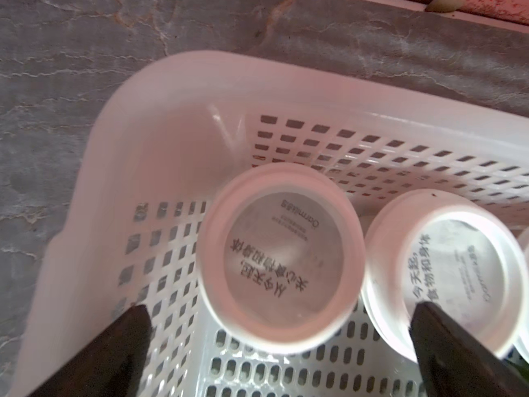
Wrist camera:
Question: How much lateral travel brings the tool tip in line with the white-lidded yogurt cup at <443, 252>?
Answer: right: 7.2cm

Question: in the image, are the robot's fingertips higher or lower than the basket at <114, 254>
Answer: lower

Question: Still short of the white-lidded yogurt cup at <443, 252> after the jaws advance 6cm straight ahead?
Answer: no

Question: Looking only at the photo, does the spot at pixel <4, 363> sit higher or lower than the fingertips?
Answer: lower

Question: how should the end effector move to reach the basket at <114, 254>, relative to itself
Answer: left: 5.4cm, up: 2.3cm and forward: 0.4cm

